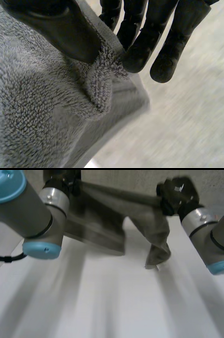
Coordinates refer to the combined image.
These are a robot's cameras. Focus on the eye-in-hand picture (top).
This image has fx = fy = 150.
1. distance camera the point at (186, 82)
553 millimeters.
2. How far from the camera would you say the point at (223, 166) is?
479 millimeters.
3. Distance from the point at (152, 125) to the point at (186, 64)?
259 millimeters.
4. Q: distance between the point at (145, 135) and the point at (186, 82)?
249 millimeters.
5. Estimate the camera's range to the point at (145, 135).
560 millimeters.
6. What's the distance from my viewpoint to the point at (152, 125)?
559 millimeters.
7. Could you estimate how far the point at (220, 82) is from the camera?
523 millimeters.
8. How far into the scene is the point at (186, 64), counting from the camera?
565 millimeters.
